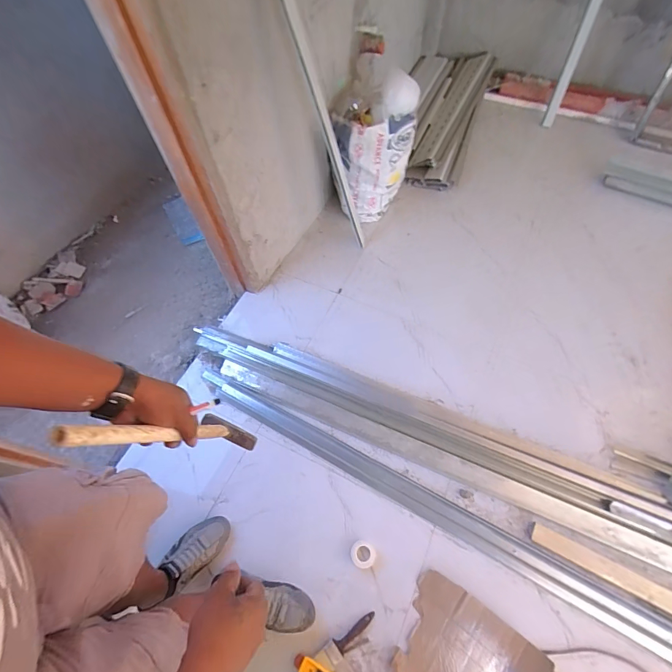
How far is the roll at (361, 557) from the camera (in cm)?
101.2
